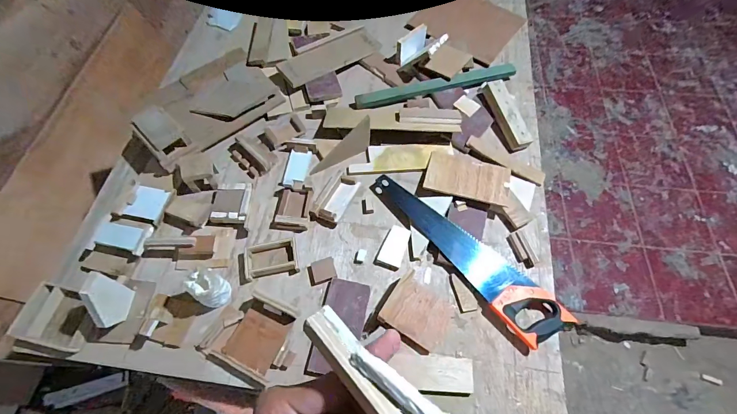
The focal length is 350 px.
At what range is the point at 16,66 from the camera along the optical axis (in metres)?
1.116

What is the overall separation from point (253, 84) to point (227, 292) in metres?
0.606

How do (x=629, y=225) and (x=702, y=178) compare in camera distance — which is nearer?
(x=629, y=225)

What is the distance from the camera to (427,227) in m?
0.836

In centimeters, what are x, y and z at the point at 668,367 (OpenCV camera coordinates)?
(114.1, 61.3, 132.5)

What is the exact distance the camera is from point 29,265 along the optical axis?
3.727ft

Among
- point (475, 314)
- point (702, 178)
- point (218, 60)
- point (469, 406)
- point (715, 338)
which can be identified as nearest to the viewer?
point (469, 406)

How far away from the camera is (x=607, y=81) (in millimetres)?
1922

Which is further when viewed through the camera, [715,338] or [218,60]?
[715,338]

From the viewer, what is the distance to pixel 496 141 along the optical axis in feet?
3.188

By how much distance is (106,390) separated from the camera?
1267 mm

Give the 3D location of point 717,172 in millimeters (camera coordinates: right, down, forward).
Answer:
(1670, -167, 1664)

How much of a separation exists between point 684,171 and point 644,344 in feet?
2.868

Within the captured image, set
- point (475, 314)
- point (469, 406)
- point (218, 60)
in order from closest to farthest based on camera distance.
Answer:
point (469, 406)
point (475, 314)
point (218, 60)

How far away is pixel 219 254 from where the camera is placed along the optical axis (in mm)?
801

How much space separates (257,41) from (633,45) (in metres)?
2.212

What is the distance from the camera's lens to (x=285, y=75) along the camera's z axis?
3.352ft

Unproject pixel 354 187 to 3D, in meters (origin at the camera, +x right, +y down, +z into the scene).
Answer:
(-0.035, -0.050, 0.875)

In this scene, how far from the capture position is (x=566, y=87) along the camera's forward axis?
1.923 meters

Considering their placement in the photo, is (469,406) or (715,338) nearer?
(469,406)

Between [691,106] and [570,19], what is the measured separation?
87.8 centimetres

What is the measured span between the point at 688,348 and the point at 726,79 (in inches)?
64.22

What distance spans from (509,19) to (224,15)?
98.7 cm
